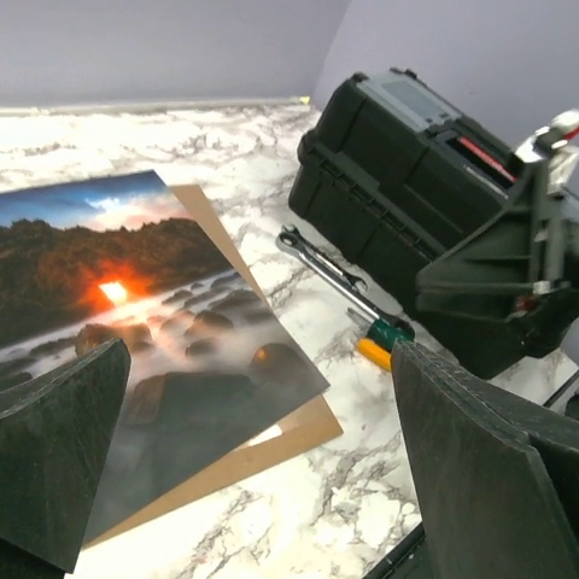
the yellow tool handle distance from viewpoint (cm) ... 58.3
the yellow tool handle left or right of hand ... right
